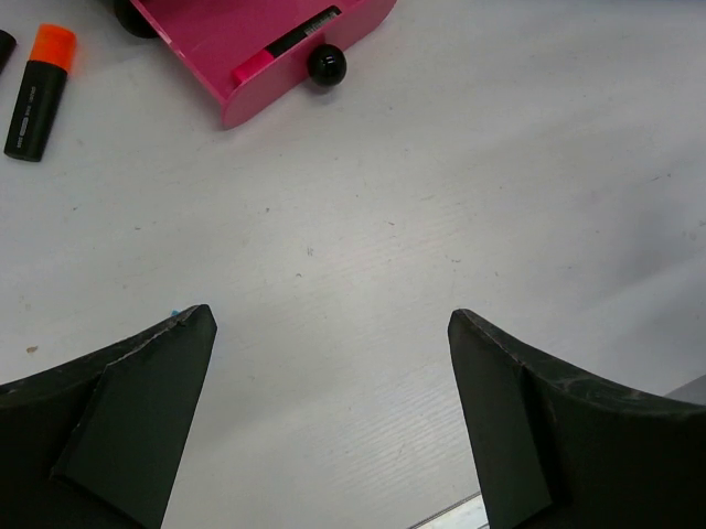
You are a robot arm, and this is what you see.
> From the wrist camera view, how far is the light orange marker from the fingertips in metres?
0.306
